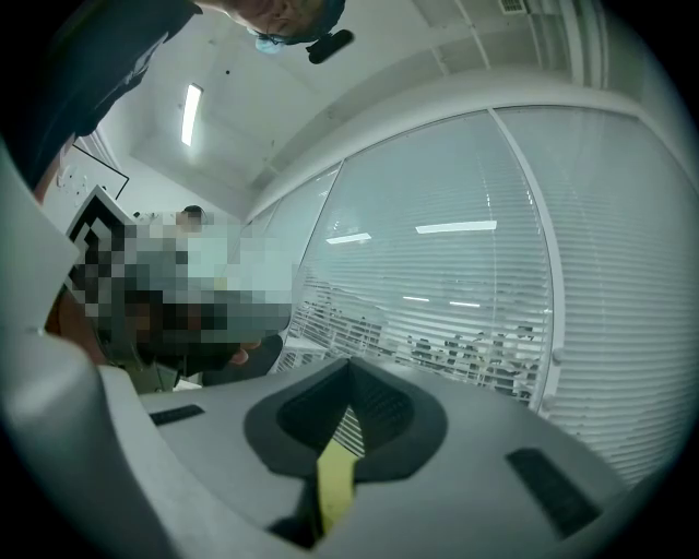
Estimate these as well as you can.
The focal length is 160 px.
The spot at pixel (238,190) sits 2.99 metres from the camera.
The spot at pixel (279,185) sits 2.24 metres from the camera.
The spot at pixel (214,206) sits 2.71 metres from the camera.
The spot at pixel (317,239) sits 0.92 metres from the camera.
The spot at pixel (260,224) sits 2.04 metres from the camera.
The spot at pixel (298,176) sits 1.71 metres from the camera.
